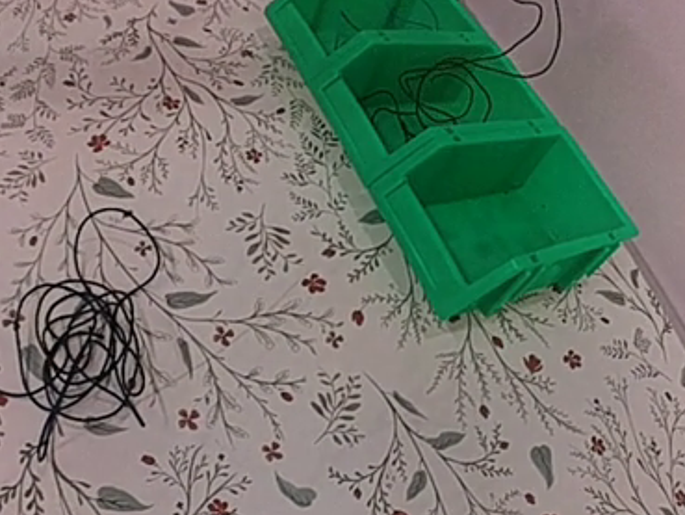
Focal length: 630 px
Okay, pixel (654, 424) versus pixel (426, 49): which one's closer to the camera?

Pixel (654, 424)

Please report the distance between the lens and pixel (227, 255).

44.6 centimeters

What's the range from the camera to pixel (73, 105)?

49.2 centimeters

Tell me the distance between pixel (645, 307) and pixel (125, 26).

56.1 centimeters

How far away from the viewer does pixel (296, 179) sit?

50.7 centimeters

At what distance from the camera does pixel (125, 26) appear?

56.8 centimeters

